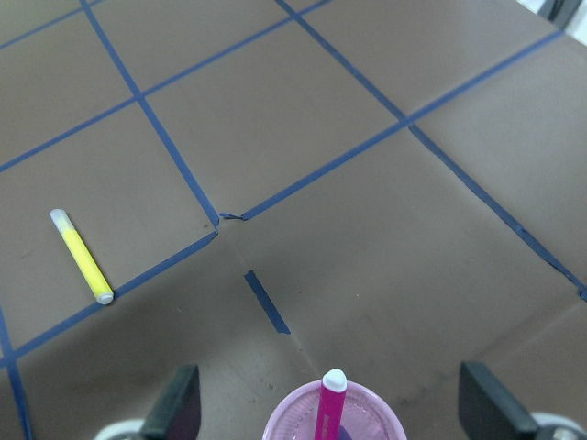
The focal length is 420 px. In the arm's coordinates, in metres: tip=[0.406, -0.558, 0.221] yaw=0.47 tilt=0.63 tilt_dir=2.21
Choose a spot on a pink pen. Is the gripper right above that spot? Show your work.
Pink pen: at (333, 390)
Where the gripper would land: (339, 410)
Gap right in the picture: about -0.003 m
Gap up in the picture: about 0.010 m
Picture right, in the arm's axes = (cos(yaw), sin(yaw)) = (cos(0.47), sin(0.47)) = (0.892, 0.453)
Picture up, in the arm's axes = (-sin(yaw), cos(yaw)) = (-0.453, 0.892)
Move = gap right * picture right + gap up * picture up = -0.003 * (0.892, 0.453) + 0.010 * (-0.453, 0.892) = (-0.007, 0.008) m
Goal = tip + move = (0.406, -0.558) + (-0.007, 0.008) = (0.399, -0.550) m
Distance to move = sqrt((-0.007)^2 + 0.008^2) = 0.011 m
Lined up (within 0.02 m)? 0.011 < 0.02, so yes
